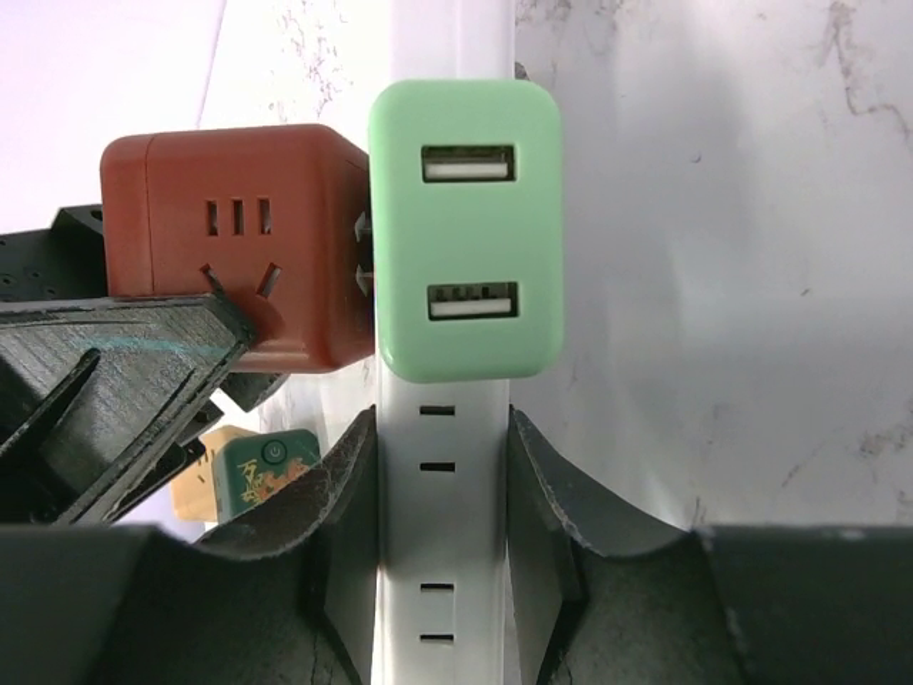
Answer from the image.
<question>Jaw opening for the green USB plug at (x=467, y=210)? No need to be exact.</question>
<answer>Probably around 3 cm.</answer>
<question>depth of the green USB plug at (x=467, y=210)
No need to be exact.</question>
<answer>The camera is 10 cm from the green USB plug at (x=467, y=210).</answer>
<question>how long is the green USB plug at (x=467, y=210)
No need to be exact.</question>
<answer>About 5 cm.</answer>
